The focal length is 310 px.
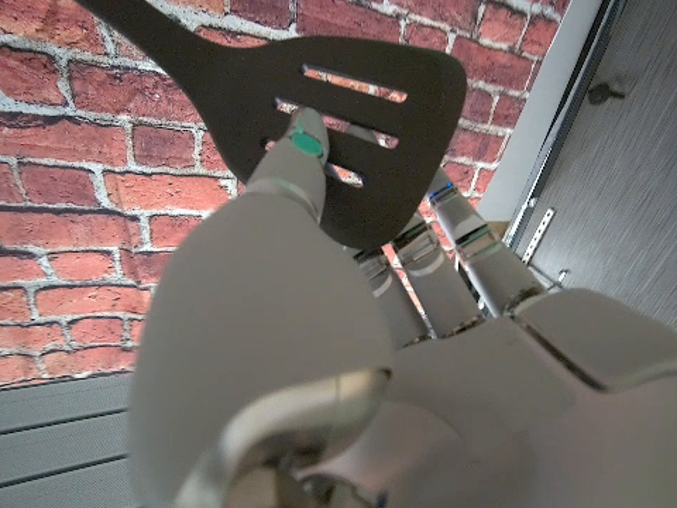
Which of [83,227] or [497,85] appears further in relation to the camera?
[497,85]

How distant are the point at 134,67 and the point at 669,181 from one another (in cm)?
159.2

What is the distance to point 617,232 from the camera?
1.200m

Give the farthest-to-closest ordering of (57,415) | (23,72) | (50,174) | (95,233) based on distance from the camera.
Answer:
(57,415) → (95,233) → (50,174) → (23,72)

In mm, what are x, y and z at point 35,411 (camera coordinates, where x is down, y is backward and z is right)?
(589, -1385, -1215)

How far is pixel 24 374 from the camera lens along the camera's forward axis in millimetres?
681

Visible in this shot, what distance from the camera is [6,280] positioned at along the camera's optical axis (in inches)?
23.14

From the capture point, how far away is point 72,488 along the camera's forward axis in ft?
4.086

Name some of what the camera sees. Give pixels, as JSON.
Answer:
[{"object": "black kitchen turner", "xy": [350, 113]}]

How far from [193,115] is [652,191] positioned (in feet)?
4.983

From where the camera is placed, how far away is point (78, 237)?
583 millimetres

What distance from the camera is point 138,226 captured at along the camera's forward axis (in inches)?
23.40

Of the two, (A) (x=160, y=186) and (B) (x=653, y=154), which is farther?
(B) (x=653, y=154)

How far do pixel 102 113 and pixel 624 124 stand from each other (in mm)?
1580

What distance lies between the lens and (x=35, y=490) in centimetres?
121.6

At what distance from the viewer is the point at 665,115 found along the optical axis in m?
1.003

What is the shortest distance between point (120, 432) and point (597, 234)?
7.233 feet

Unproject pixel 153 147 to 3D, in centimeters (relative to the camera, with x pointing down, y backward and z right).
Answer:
(-15.8, -54.6, -29.7)
